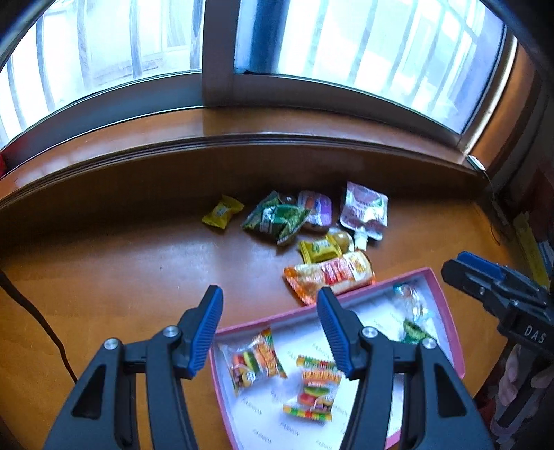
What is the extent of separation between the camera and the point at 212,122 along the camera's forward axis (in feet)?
0.79

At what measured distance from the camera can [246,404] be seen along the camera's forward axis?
162 millimetres

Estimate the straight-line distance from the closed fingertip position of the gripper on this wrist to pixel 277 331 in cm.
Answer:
10.5

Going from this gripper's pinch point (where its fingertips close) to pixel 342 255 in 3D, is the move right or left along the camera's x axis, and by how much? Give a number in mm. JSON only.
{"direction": "right", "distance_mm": 85}

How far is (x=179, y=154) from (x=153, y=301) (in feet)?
0.57

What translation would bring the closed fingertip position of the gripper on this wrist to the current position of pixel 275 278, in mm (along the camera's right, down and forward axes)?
(2, 23, 123)

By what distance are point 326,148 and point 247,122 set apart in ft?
0.36

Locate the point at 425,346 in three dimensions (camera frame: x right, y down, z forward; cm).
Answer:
(6.1, 4.7, 6.1)

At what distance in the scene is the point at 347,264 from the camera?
0.804ft

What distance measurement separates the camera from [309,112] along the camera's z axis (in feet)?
0.98

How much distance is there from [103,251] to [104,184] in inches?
3.68

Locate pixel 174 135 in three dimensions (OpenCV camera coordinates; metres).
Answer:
(-0.120, -0.115, 0.221)

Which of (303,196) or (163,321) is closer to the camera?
(163,321)

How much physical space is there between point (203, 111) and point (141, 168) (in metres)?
0.12

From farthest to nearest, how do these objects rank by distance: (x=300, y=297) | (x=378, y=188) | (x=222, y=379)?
1. (x=378, y=188)
2. (x=300, y=297)
3. (x=222, y=379)

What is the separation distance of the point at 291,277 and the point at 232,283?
6.9 centimetres

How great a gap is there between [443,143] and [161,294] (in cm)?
73.4

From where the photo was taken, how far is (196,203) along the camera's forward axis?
0.946 feet

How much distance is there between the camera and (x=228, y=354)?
18.4cm

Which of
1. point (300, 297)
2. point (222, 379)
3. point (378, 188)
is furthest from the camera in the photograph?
point (378, 188)

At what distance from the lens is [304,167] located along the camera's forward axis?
0.28 metres

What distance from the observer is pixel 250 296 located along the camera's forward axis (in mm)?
239

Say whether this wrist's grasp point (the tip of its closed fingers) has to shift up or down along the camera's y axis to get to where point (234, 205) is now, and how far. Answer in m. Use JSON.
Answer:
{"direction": "up", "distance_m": 0.068}

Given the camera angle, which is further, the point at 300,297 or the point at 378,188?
the point at 378,188

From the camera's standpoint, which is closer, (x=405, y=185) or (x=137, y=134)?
(x=137, y=134)

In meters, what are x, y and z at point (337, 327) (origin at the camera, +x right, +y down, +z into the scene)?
(0.028, 0.042, 0.084)

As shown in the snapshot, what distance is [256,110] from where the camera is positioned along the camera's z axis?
27.4 cm
